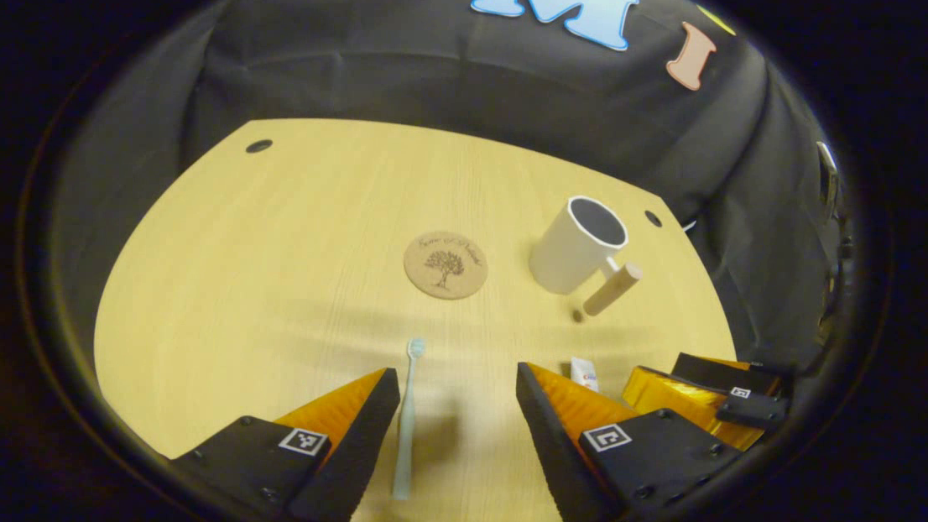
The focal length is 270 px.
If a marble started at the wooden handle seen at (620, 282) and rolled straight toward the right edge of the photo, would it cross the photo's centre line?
no
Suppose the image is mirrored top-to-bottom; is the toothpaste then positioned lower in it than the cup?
no
